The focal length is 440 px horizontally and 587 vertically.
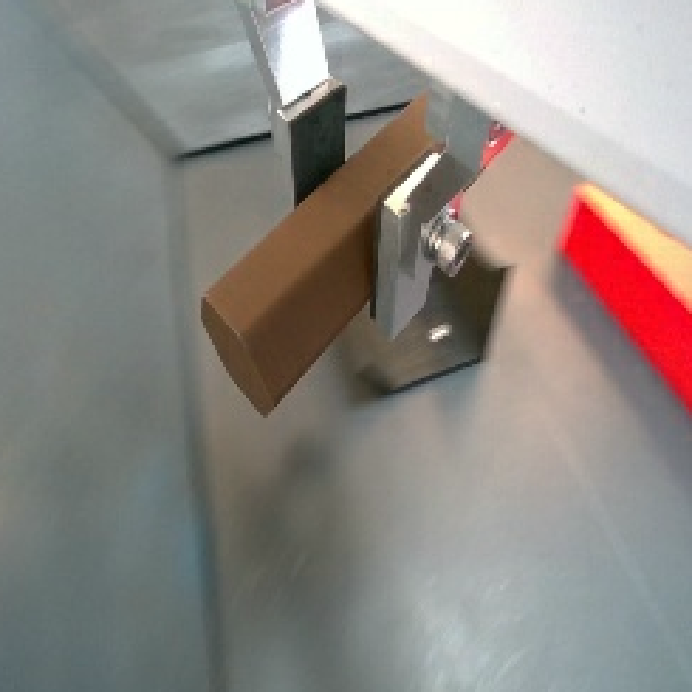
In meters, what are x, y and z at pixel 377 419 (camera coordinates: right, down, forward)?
(0.022, 0.040, 0.322)

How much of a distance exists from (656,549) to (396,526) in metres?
0.160

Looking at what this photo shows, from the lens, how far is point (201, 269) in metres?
0.400

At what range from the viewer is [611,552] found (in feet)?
0.900

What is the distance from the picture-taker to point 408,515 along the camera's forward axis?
287 mm

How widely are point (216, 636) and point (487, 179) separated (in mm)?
396

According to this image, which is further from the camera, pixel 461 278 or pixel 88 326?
pixel 461 278

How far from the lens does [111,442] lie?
0.258 m

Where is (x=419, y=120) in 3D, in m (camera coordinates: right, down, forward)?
(0.024, -0.055, 0.144)

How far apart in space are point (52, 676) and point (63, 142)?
31.7 centimetres

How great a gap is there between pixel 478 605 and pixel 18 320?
0.301m

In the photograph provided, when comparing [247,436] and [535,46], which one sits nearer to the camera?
[535,46]

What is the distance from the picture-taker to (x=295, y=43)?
0.398 ft

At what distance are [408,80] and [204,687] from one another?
495 mm

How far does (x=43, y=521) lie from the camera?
0.693 feet

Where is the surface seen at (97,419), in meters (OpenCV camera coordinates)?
(-0.149, 0.033, 0.259)

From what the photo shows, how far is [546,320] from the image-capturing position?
0.366 metres

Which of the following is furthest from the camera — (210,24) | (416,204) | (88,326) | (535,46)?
(210,24)

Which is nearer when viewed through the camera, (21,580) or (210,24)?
(21,580)

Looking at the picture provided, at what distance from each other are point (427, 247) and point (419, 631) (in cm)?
20.1

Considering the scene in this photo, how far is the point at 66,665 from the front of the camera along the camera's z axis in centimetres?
18.9

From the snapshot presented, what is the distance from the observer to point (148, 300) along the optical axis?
1.115 ft

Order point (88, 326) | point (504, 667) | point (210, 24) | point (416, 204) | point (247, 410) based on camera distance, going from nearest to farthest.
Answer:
point (416, 204) → point (504, 667) → point (88, 326) → point (247, 410) → point (210, 24)
